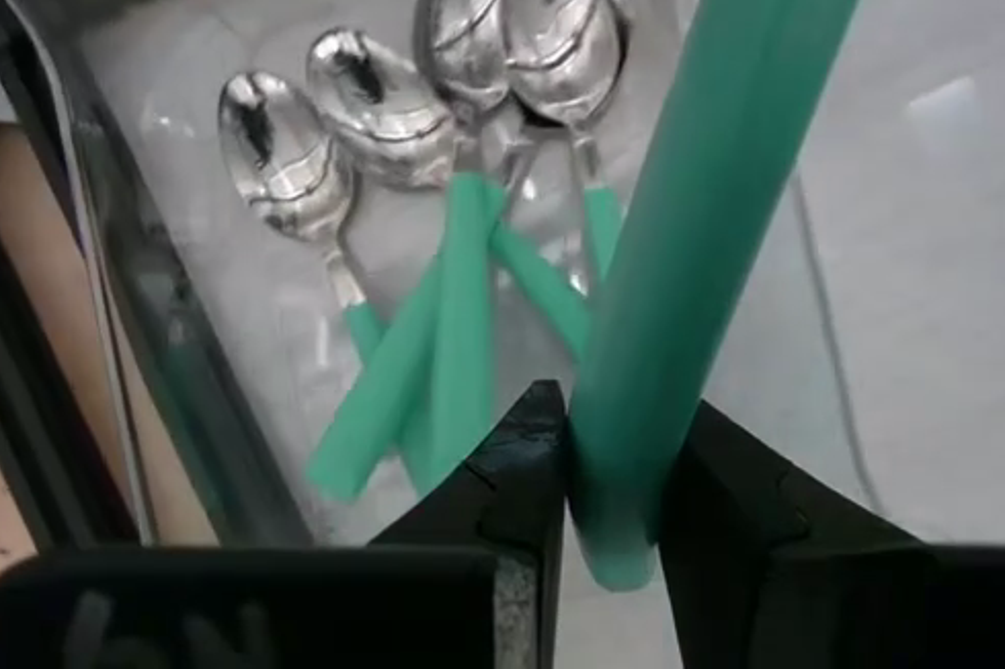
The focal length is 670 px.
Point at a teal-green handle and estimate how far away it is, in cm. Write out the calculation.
Pixel: (460, 364)
Edges: (437, 321), (488, 324)
Size in the image = sqrt((488 - 437)^2 + (324 - 321)^2) = 51 px
Physical size: about 1.6 cm
Distance from the camera = focal length * physical size / size in the image = 670 * 1.6 / 51 = 21.0 cm
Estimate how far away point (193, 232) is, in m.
0.23
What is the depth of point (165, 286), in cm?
22.9
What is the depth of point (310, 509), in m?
0.23
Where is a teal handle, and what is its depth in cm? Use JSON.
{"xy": [542, 282], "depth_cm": 22.3}
